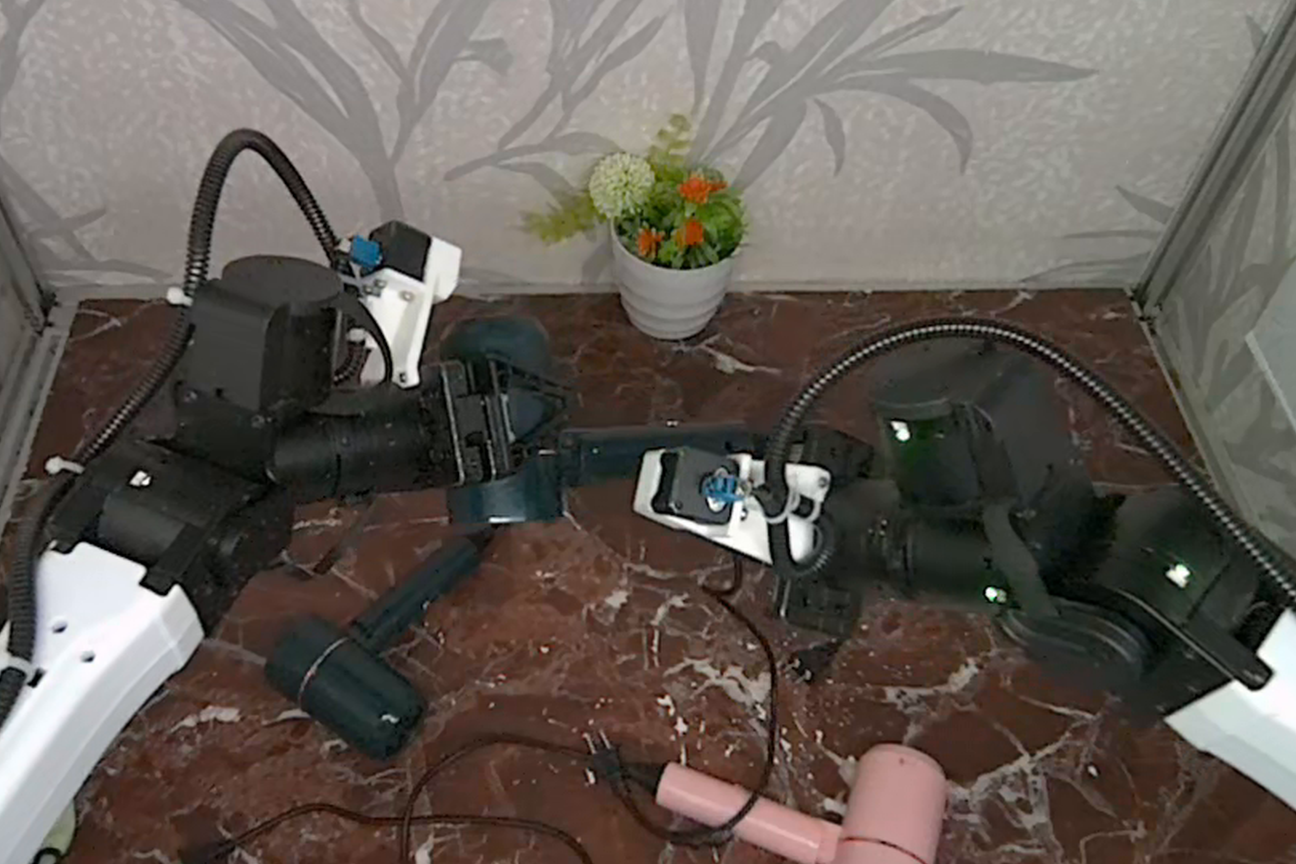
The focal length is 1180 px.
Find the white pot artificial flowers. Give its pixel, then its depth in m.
(677, 229), 1.070 m
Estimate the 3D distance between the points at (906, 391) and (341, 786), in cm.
59.3
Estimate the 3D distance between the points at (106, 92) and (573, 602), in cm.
62.8
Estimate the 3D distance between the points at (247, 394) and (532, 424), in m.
0.183
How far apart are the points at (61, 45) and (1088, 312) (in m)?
1.030
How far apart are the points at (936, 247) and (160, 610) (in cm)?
98.0
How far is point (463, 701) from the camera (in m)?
0.945
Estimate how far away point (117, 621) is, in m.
0.477
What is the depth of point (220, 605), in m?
0.526
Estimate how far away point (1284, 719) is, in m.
0.422
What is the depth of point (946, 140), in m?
1.139
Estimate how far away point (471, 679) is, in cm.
95.7
